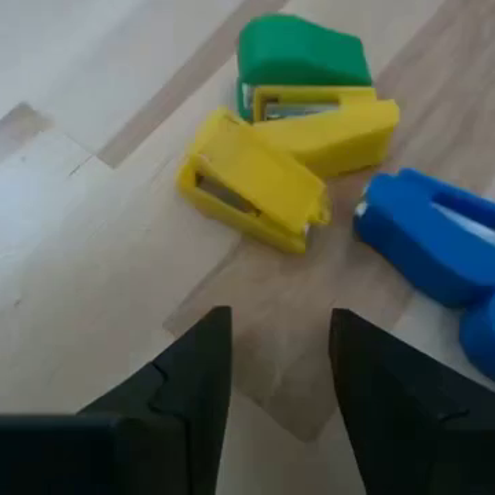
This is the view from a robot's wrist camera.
How big is the sideways gap from the hand to the yellow stapler at <249, 186>, and which way in inches?
Left 0.3 in.
Depth estimate for the yellow stapler at <249, 186>, please.
[1] 6.2 in [2] 4.3 in
[2] 4.3 in
how about the yellow stapler at <249, 186>, up or down from the tool axis in the gripper cam?
[1] down [2] up
[2] up
